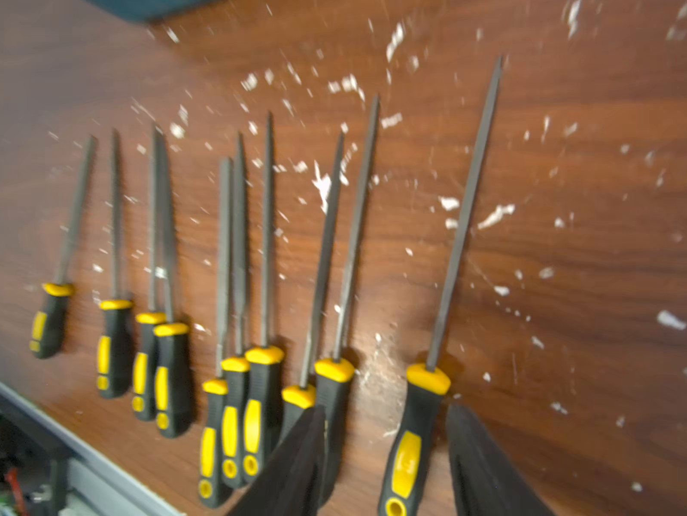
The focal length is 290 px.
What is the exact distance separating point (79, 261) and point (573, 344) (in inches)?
13.30

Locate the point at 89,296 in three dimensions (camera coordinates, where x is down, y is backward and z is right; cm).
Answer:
(2.9, -24.9, -20.2)

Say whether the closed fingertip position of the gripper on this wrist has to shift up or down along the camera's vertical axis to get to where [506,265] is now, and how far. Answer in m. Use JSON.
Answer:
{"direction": "up", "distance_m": 0.049}

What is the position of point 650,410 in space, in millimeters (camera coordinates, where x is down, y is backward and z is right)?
(45, -84, 98)

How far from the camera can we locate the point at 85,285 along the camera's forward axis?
25.1 cm

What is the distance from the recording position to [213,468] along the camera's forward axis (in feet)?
0.52

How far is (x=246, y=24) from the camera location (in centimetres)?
16.8

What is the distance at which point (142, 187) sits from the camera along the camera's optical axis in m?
0.21

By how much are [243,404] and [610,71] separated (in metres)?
0.20

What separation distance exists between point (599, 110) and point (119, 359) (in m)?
0.29

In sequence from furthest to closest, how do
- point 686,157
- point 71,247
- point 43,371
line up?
point 43,371, point 71,247, point 686,157

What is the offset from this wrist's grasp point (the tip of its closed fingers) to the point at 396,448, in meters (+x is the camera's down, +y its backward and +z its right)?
(0.019, -0.020, 0.009)

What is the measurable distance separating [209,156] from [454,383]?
0.579ft

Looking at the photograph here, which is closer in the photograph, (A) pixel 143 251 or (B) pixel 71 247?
(A) pixel 143 251

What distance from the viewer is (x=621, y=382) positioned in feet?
0.29

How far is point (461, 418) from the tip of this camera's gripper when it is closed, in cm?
2.6

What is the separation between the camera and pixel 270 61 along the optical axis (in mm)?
160

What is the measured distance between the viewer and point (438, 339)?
0.377ft

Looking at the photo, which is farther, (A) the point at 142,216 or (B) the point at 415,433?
(A) the point at 142,216

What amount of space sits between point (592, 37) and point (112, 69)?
0.987ft

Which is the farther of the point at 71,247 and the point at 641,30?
the point at 71,247

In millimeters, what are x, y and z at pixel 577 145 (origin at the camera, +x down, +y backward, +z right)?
(-36, -94, 81)

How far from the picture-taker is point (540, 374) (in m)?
0.10

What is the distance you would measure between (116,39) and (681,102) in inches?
12.98

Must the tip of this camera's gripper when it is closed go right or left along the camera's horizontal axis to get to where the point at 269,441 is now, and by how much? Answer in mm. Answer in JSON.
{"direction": "left", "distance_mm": 49}

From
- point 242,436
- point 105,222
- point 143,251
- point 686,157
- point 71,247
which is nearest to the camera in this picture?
point 686,157

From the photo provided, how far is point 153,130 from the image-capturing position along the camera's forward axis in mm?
207
